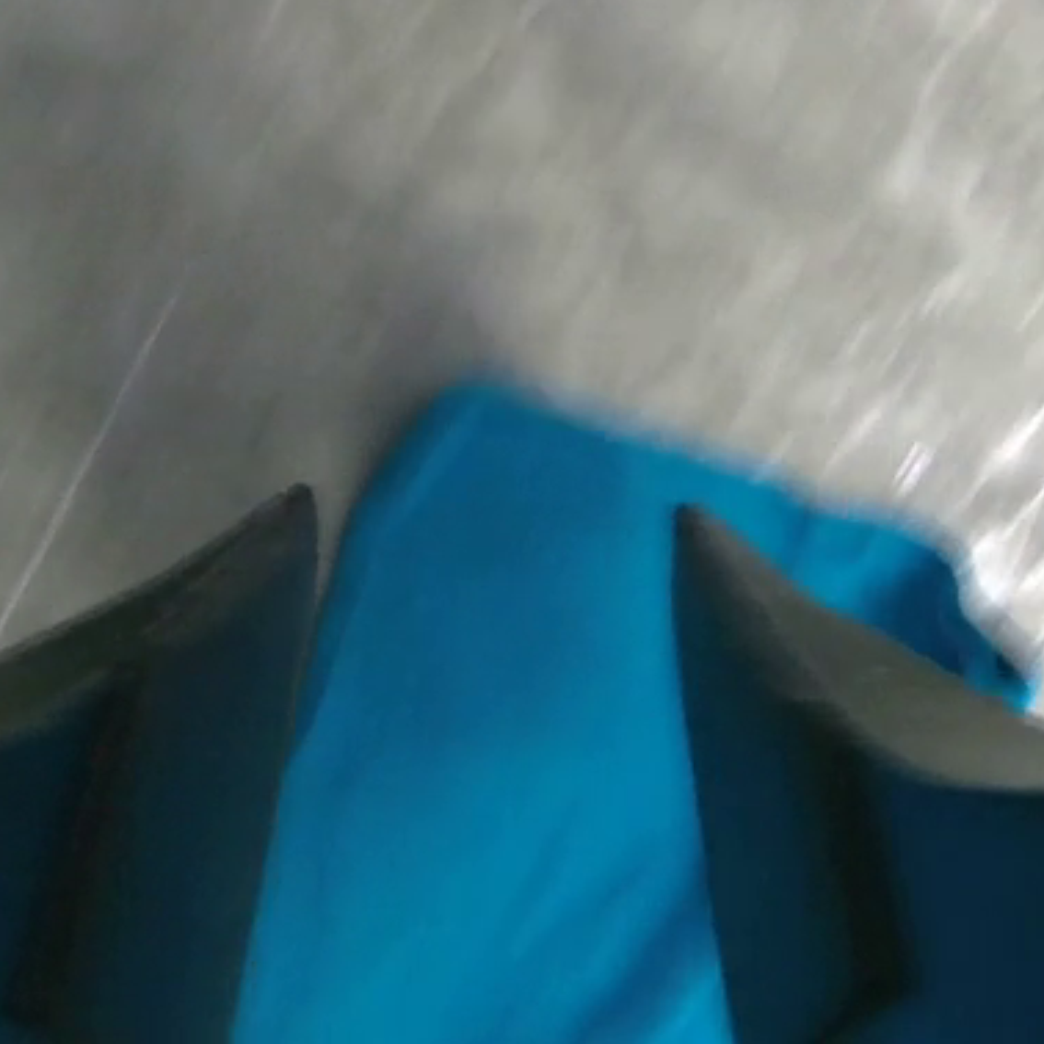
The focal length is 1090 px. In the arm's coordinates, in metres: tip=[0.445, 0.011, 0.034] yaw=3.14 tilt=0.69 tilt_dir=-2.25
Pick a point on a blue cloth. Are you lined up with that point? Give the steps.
Blue cloth: pixel (487, 882)
Going straight down, the gripper lands at: (442, 473)
Error right in the image ≈ 0.008 m
Error up in the image ≈ -0.088 m
Image right, in the arm's axes = (cos(yaw), sin(yaw)) = (cos(3.14), sin(3.14)) = (-1.000, 0.002)
Image up, in the arm's axes = (-sin(yaw), cos(yaw)) = (-0.002, -1.000)
Move = error right * image right + error up * image up = 0.008 * (-1.000, 0.002) + (-0.088) * (-0.002, -1.000) = (-0.008, 0.088) m
Target = tip + move = (0.445, 0.011) + (-0.008, 0.088) = (0.437, 0.099) m
Length of the move = sqrt((-0.008)^2 + 0.088^2) = 0.088 m
Lined up (within 0.02 m)? 0.088 >= 0.02, so no
